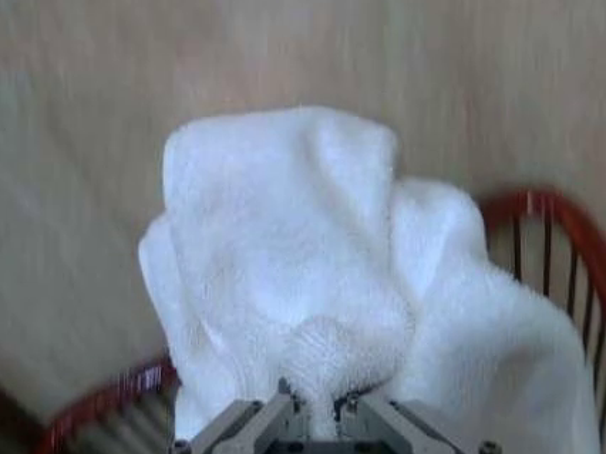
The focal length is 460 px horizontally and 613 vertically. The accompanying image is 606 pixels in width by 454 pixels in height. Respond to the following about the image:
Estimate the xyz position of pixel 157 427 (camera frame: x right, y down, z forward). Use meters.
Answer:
(-0.114, 0.118, 0.360)

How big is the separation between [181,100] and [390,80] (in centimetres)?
11.1

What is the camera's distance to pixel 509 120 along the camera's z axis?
276 mm

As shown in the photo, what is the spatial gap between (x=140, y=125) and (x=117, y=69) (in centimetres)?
2.6

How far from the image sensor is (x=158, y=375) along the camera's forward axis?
331 millimetres

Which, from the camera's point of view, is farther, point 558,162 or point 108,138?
point 558,162

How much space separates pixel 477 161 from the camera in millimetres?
289

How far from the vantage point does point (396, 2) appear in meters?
0.228

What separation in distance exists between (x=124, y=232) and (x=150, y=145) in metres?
0.052

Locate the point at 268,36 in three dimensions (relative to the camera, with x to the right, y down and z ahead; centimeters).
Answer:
(-1.7, -7.0, 22.6)

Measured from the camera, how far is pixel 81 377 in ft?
1.103

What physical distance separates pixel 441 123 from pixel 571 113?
82 millimetres

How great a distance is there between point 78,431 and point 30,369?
51 mm

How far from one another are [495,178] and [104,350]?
11.07 inches

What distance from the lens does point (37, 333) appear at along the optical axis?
0.309 meters

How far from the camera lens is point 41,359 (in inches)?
12.63

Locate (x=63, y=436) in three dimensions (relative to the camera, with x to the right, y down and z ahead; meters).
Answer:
(-0.178, 0.117, 0.338)

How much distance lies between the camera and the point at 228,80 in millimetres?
236

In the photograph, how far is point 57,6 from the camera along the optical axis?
20.7 centimetres

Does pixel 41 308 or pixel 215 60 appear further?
pixel 41 308

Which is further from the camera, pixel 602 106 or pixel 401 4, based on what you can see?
pixel 602 106
